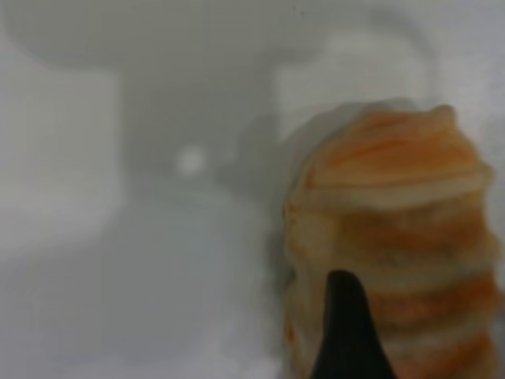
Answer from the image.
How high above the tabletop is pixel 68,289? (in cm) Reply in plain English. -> Its height is 0.0 cm.
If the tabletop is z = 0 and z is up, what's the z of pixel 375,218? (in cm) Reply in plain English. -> Its height is 1.6 cm.
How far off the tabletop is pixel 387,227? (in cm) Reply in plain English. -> Its height is 1.8 cm.
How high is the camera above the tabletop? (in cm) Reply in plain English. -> It's 15.0 cm up.
